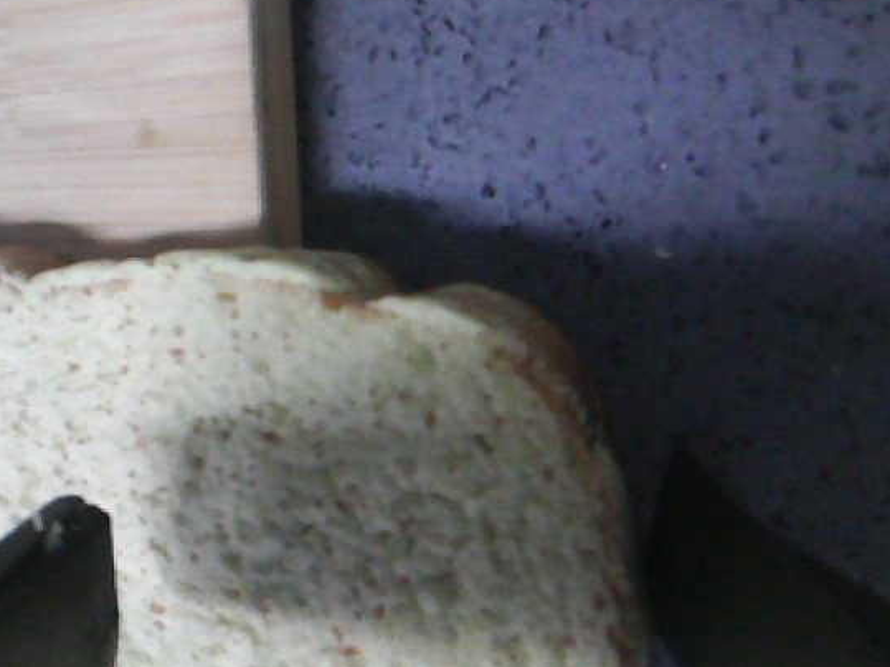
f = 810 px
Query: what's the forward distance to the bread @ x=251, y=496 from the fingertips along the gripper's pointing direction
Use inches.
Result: About 1.0 in
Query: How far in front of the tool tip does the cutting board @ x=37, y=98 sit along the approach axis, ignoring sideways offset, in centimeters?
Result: About 6.7 cm
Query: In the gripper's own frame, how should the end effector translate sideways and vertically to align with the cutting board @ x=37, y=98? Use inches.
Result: Left 2.6 in; up 2.2 in
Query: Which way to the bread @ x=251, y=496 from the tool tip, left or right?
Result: Left
